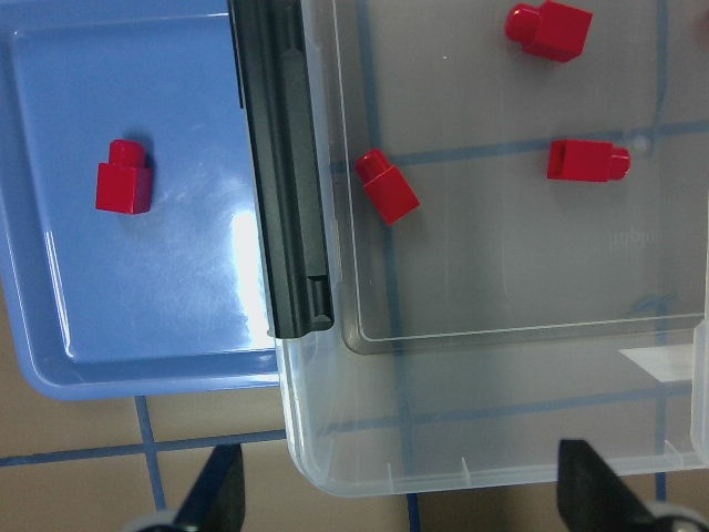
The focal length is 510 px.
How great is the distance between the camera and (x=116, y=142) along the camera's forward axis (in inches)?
16.12

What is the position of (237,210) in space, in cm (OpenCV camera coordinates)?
(-10.3, -5.0, 44.2)

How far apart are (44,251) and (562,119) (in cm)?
45.6

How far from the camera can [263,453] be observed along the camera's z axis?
0.484m

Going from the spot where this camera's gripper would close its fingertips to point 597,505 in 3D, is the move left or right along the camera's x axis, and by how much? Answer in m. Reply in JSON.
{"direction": "right", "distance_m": 0.044}

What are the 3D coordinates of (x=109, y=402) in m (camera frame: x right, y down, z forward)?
(-0.229, 0.124, 0.474)

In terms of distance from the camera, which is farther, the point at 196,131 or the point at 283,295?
the point at 196,131

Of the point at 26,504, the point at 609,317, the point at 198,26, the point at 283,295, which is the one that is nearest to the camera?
the point at 283,295

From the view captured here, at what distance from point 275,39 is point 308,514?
426 millimetres

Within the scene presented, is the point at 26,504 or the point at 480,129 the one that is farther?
the point at 26,504

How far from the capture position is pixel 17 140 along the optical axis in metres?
0.425

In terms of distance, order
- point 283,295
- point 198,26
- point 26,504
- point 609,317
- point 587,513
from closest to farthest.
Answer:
point 587,513 → point 283,295 → point 198,26 → point 609,317 → point 26,504

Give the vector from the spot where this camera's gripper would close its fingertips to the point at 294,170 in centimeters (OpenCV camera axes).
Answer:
(-4.6, -10.9, 10.9)

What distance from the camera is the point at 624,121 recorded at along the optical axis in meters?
0.428

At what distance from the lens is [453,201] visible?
439 mm

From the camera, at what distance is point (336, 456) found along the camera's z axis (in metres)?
0.320

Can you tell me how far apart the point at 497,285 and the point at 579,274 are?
0.072m

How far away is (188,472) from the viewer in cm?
48.8

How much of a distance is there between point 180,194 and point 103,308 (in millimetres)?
125

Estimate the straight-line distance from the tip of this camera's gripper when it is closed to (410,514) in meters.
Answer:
0.383

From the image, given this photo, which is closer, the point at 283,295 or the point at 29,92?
the point at 283,295

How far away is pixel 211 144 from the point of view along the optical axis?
0.432 meters

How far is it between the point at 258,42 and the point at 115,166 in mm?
209

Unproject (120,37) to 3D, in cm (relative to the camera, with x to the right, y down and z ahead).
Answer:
(-19.3, -18.7, 41.6)

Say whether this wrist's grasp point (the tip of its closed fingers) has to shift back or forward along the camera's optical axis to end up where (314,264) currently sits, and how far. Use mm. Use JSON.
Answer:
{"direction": "forward", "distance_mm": 120}

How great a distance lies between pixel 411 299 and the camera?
45.4 cm
